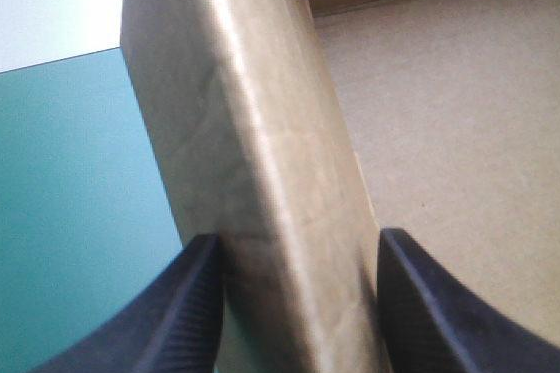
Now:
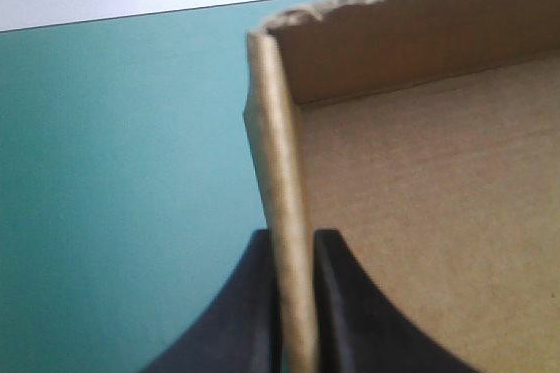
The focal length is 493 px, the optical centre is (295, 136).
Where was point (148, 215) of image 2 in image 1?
[142, 216]
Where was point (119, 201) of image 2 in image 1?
[117, 207]
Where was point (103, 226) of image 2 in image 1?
[105, 229]
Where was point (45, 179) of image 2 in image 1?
[53, 195]
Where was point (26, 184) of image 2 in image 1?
[37, 201]
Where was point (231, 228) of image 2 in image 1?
hidden
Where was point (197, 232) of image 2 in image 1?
hidden
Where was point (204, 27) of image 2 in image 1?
hidden
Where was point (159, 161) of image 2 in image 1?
[148, 172]
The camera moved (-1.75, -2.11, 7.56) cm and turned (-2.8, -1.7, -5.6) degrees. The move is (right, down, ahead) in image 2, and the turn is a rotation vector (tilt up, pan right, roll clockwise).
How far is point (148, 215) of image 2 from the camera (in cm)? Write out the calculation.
Same point in image 1: (142, 216)
Lens distortion: small
Without the rotation = (142, 216) rotated by (2.8, 1.7, 5.6) degrees = (153, 177)
Parallax in y = 177 - 215 = -38 px
Pixels from centre = 177 - 136 = 41 px
Depth = (focal length × move down - pixels from centre × move ahead) / parallax = (493 × (-2.11) - 41 × 7.56) / (-38) = (-1040.23 - 309.96) / (-38) = -1350.19 / (-38) = 35.5 cm
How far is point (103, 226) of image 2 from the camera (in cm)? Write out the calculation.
Same point in image 1: (105, 229)
Lens distortion: small
Without the rotation = (105, 229) rotated by (2.8, 1.7, 5.6) degrees = (116, 186)
Parallax in y = 186 - 226 = -40 px
Pixels from centre = 186 - 136 = 50 px
Depth = (focal length × move down - pixels from centre × move ahead) / parallax = (493 × (-2.11) - 50 × 7.56) / (-40) = (-1040.23 - 378) / (-40) = -1418.23 / (-40) = 35.5 cm
